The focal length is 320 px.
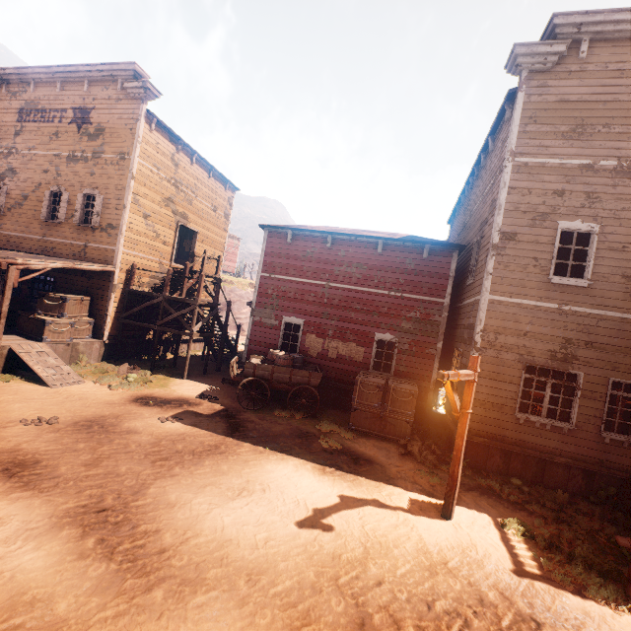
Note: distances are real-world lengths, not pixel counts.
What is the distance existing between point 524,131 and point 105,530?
13.1 m

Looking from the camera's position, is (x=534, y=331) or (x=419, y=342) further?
(x=419, y=342)

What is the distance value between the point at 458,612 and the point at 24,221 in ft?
69.0

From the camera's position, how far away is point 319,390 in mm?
13312

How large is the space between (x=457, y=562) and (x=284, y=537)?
2.93 metres

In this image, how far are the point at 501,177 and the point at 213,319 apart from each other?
12.3 m

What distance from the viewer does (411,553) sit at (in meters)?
5.29

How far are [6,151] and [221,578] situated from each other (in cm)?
2145

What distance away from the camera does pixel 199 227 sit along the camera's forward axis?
60.6 feet

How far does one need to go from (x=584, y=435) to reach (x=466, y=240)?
816 cm

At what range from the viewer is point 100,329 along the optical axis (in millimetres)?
13711

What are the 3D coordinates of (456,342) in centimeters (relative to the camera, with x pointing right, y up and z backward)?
(528, -101, -1177)

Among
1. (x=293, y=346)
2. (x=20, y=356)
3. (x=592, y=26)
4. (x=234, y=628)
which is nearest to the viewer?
(x=234, y=628)

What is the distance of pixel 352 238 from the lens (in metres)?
13.1

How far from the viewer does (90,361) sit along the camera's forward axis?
519 inches

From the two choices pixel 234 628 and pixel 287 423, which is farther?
pixel 287 423

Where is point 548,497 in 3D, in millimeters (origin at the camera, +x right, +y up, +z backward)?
(5918, -4617, -8008)

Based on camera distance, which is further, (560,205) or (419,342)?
(419,342)

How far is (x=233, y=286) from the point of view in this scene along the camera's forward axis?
3928 cm

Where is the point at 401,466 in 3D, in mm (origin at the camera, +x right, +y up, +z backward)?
(2341, -4107, -8562)

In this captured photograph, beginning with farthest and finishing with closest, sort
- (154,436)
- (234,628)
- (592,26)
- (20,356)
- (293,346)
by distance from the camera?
(293,346)
(20,356)
(592,26)
(154,436)
(234,628)

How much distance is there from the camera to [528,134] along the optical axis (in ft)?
29.5

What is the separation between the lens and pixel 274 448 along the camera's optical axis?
27.5 feet
